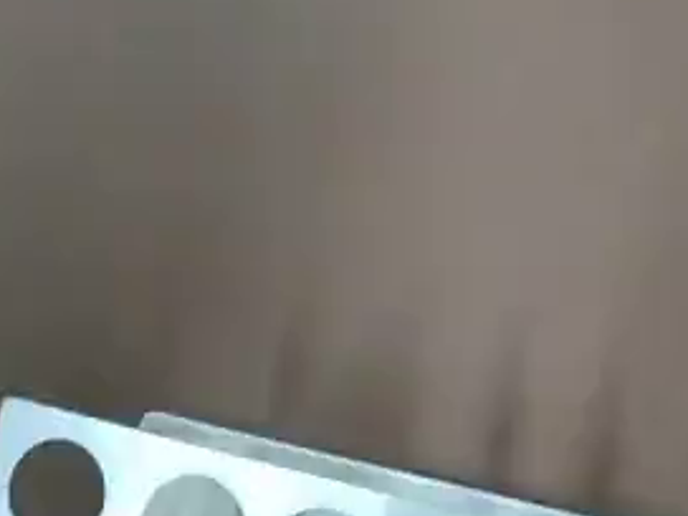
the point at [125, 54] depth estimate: 32.8 centimetres.
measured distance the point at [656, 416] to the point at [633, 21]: 12.0 centimetres.
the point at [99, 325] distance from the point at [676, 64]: 19.7 centimetres.
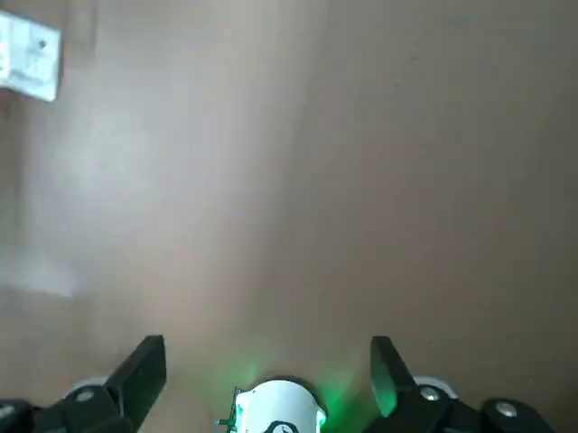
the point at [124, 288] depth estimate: 64.8 centimetres.
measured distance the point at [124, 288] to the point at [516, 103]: 72.1 centimetres.
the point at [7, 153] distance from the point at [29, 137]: 5.1 centimetres.
